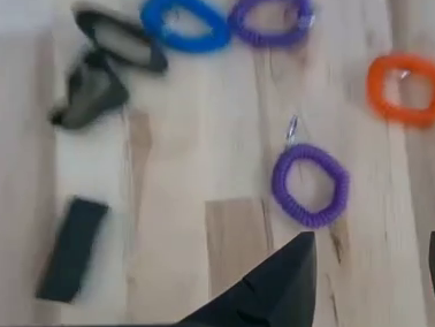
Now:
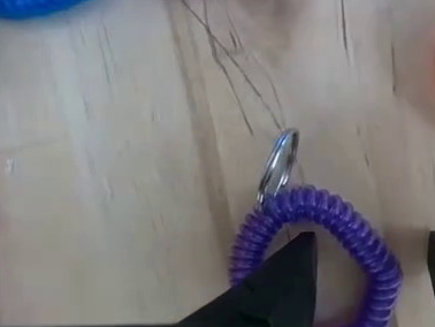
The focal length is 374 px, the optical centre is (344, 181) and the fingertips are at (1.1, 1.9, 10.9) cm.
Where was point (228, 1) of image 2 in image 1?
[281, 56]
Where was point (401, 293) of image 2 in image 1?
[349, 186]
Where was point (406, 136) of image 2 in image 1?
[354, 119]
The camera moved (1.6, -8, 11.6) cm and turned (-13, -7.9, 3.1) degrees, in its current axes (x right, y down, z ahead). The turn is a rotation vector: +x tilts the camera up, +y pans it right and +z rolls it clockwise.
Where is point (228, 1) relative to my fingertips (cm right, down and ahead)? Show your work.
Same point in image 1: (281, 56)
Lens distortion: small
Corrected for the turn = (281, 56) rotated by (13, 7.9, -3.1) degrees = (320, -42)
Disparity in x = 320 - 228 = 92 px
Pixels from centre = 320 - 344 = -24 px
Depth = (focal length × move right - pixels from centre × move ahead) / disparity = (374 × 1.6 - (-24) × 11.6) / 92 = (598.4 - (-278.4)) / 92 = 876.8 / 92 = 9.5 cm
Right of the camera = (x - centre x) × depth / focal length = (228 - 344) × 9.5 / 374 = -2.9 cm
Down from the camera = (y - centre y) × depth / focal length = (1 - 181) × 9.5 / 374 = -4.6 cm
From the fingertips = (right, down, depth) - fingertips = (-2.9, -4.6, 9.5) - (1.1, 1.9, 10.9) = (-4.0, -6.5, -1.4) cm
Between the fingers? no
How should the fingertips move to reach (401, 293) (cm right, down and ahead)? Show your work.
Same point in image 1: (349, 186)
Lens distortion: small
Corrected for the turn = (349, 186) rotated by (13, 7.9, -3.1) degrees = (400, 98)
Disparity in y = 98 - 293 = -195 px
Pixels from centre = 98 - 181 = -83 px
Depth = (focal length × move down - pixels from centre × move ahead) / disparity = (374 × (-8) - (-83) × 11.6) / (-195) = (-2992 - (-962.8)) / (-195) = -2029.2 / (-195) = 10.4 cm
Right of the camera = (x - centre x) × depth / focal length = (401 - 344) × 10.4 / 374 = 1.6 cm
Down from the camera = (y - centre y) × depth / focal length = (293 - 181) × 10.4 / 374 = 3.1 cm
From the fingertips = (right, down, depth) - fingertips = (1.6, 3.1, 10.4) - (1.1, 1.9, 10.9) = (0.5, 1.2, -0.5) cm
Between the fingers? maybe
